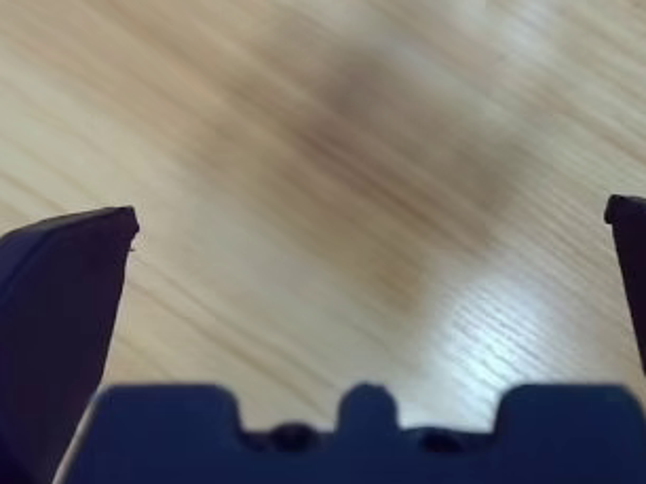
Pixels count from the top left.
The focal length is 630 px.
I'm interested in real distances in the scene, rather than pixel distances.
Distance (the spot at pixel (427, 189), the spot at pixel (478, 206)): 0.8 inches
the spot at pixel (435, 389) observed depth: 9.4 inches
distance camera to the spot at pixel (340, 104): 9.6 inches
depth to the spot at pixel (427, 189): 9.4 inches
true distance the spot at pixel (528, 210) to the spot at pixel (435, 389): 3.1 inches
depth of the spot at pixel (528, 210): 9.2 inches
